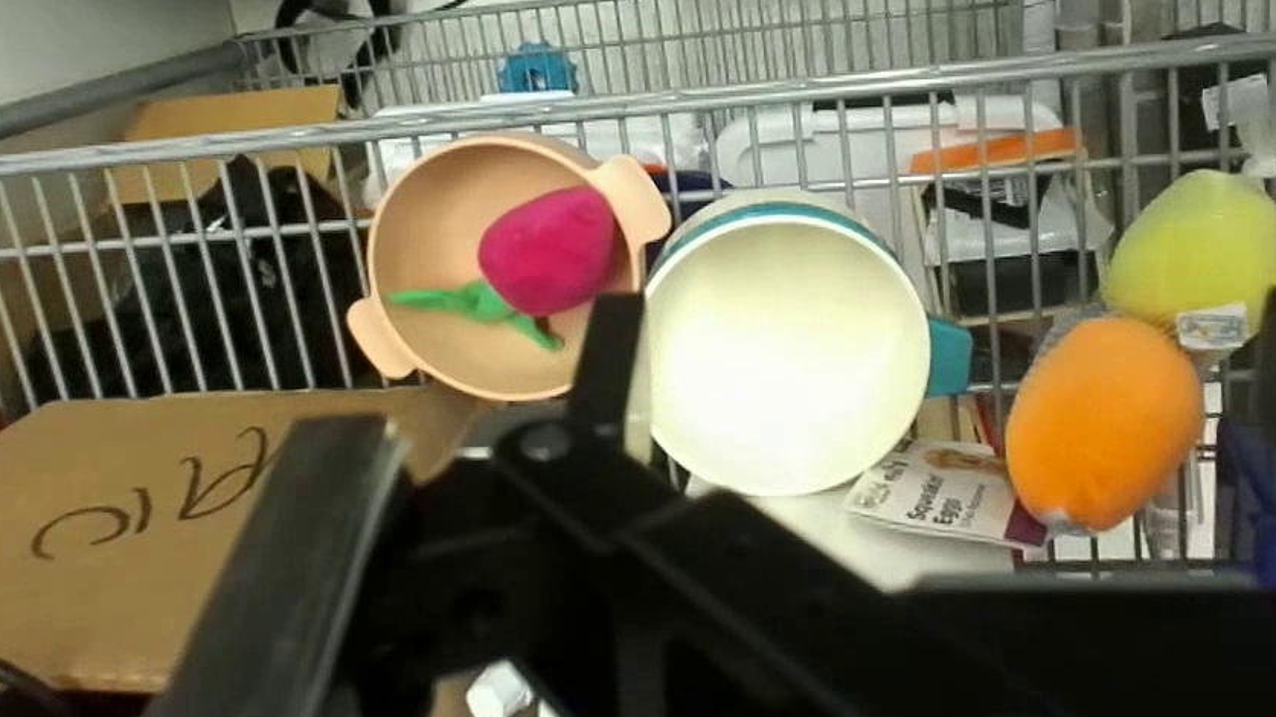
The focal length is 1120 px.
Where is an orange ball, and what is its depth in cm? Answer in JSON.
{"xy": [1107, 415], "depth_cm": 39.7}
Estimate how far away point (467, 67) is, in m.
1.224
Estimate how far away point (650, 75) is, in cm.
118.0
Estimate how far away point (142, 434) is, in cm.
54.1
